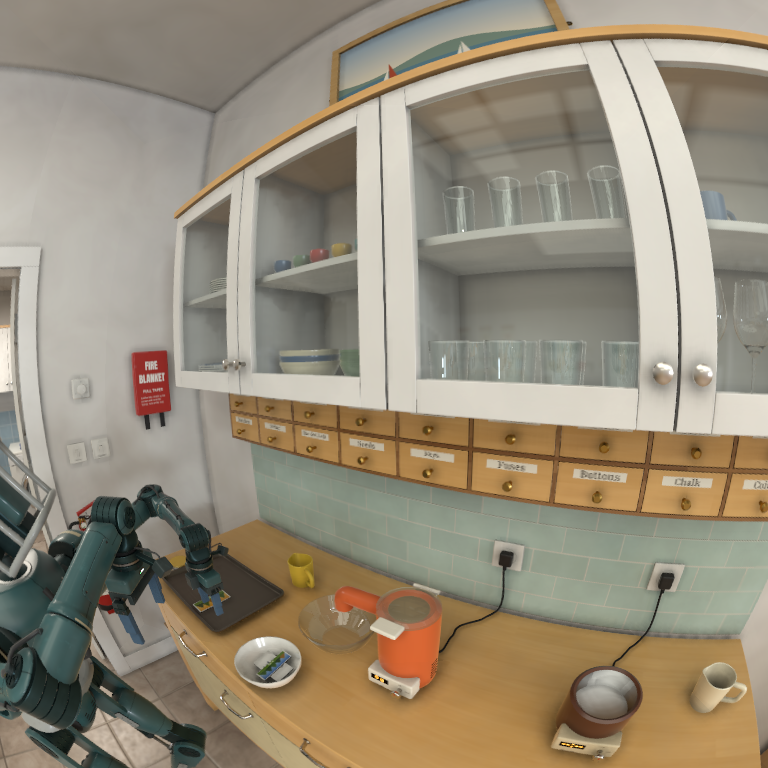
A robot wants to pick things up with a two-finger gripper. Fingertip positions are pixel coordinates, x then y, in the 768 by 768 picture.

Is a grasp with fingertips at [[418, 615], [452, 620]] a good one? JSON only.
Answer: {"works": true}

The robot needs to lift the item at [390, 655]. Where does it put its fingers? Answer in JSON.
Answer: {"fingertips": [[370, 622], [397, 603]]}

